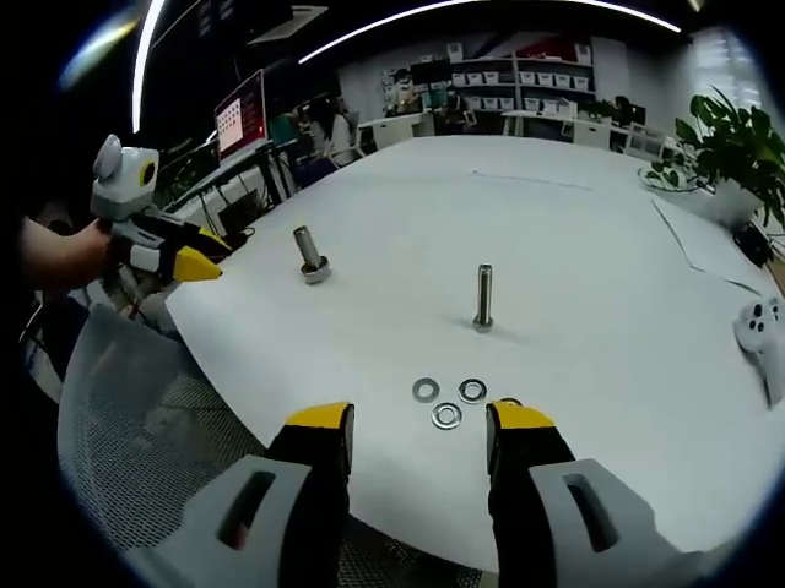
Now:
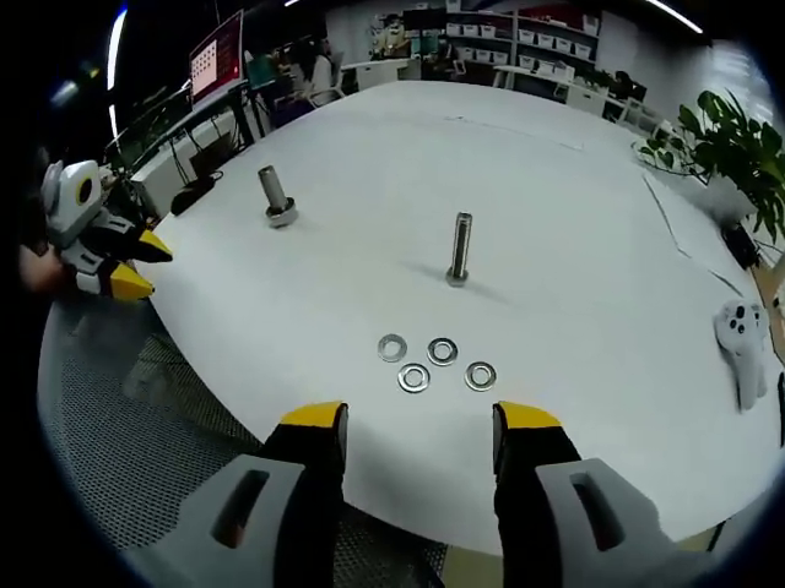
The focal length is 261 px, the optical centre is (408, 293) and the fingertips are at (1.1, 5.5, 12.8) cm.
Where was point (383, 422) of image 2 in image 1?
[418, 455]
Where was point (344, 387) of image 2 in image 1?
[380, 425]
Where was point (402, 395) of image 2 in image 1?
[436, 431]
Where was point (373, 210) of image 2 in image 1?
[400, 266]
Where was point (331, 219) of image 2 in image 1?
[362, 276]
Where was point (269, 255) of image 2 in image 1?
[304, 309]
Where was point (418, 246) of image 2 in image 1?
[443, 297]
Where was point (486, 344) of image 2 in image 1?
[513, 380]
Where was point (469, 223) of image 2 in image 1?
[489, 273]
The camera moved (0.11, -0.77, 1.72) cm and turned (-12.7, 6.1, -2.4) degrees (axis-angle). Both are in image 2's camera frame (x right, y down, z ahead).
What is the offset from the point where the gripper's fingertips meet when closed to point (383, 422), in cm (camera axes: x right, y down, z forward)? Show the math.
Same point in image 1: (418, 455)
Lens distortion: too large to triangulate
Depth by eye ≈ 14.0 cm
Right of the camera ≈ -1.5 cm
Down from the camera ≈ 7.6 cm
From the fingertips = (right, down, depth) - fingertips = (-1.5, 7.6, 14.0) - (1.1, 5.5, 12.8) = (-2.6, 2.1, 1.2) cm
Between the fingers? no
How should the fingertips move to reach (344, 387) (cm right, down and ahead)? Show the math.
Same point in image 1: (380, 425)
Lens distortion: too large to triangulate
Depth by eye ≈ 15.4 cm
Right of the camera ≈ -4.1 cm
Down from the camera ≈ 6.0 cm
From the fingertips = (right, down, depth) - fingertips = (-4.1, 6.0, 15.4) - (1.1, 5.5, 12.8) = (-5.2, 0.5, 2.6) cm
Between the fingers? no
